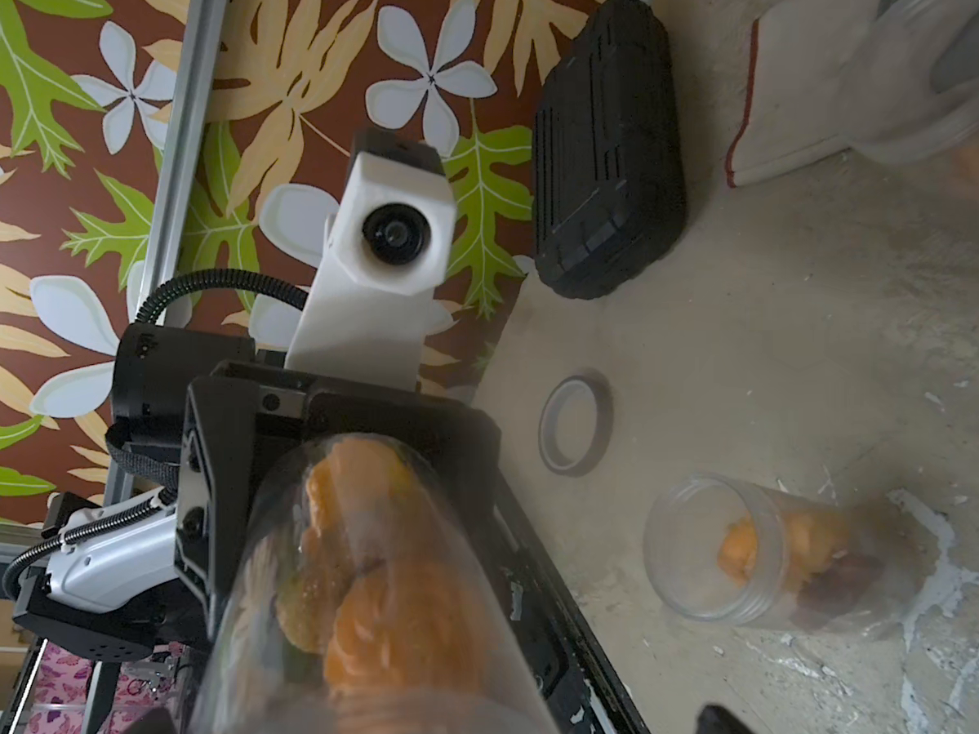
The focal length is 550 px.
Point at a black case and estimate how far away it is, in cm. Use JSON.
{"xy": [609, 191], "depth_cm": 45.2}
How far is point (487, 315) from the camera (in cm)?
75.4
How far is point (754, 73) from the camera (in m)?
0.418
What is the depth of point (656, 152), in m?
0.450
